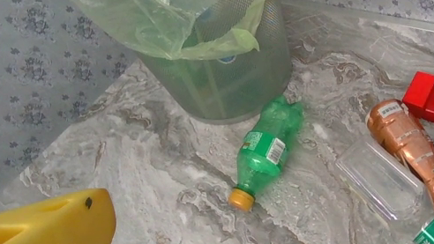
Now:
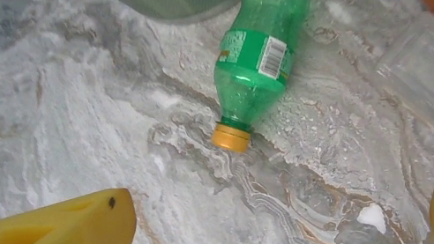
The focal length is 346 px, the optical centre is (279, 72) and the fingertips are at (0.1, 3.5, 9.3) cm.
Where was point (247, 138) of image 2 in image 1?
[252, 201]
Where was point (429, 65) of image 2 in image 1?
[363, 164]
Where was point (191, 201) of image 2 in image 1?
out of view
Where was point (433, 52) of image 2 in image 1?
[366, 157]
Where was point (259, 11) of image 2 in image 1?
[271, 122]
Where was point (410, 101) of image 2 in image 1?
[351, 184]
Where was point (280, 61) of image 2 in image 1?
[280, 153]
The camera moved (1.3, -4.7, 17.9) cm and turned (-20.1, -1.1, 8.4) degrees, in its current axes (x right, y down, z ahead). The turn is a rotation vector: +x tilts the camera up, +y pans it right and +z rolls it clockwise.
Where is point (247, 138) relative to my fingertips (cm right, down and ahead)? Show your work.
In image 1: (252, 201)
Lens distortion: small
With the camera's turn undone = (252, 201) rotated by (20.1, 1.1, -8.4) degrees = (270, 76)
Disparity in y = 76 − 138 = -62 px
Pixels from centre = 76 − 72 = 4 px
Depth = (focal length × move down − pixels from centre × move ahead) / disparity = (346 × (-4.7) − 4 × 17.9) / (-62) = (-1626.2 − 71.6) / (-62) = -1697.8 / (-62) = 27.4 cm
Right of the camera = (x − centre x) × depth / focal length = (247 − 279) × 27.4 / 346 = -2.5 cm
Down from the camera = (y − centre y) × depth / focal length = (138 − 72) × 27.4 / 346 = 5.2 cm
From the fingertips = (right, down, depth) − fingertips = (-2.5, 5.2, 27.4) − (0.1, 3.5, 9.3) = (-2.6, 1.7, 18.1) cm
Between the fingers? no
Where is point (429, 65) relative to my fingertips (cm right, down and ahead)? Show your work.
In image 1: (363, 164)
Lens distortion: small
With the camera's turn undone = (363, 164) rotated by (20.1, 1.1, -8.4) degrees = (372, 28)
Disparity in x = 372 − 429 = -57 px
Pixels from centre = 372 − 279 = 93 px
Depth = (focal length × move right − pixels from centre × move ahead) / disparity = (346 × 1.3 − 93 × 17.9) / (-57) = (449.8 − 1664.7) / (-57) = -1214.9 / (-57) = 21.3 cm
Right of the camera = (x − centre x) × depth / focal length = (429 − 279) × 21.3 / 346 = 9.2 cm
Down from the camera = (y − centre y) × depth / focal length = (65 − 72) × 21.3 / 346 = -0.4 cm
From the fingertips = (right, down, depth) − fingertips = (9.2, -0.4, 21.3) − (0.1, 3.5, 9.3) = (9.1, -3.9, 12.0) cm
Between the fingers? no
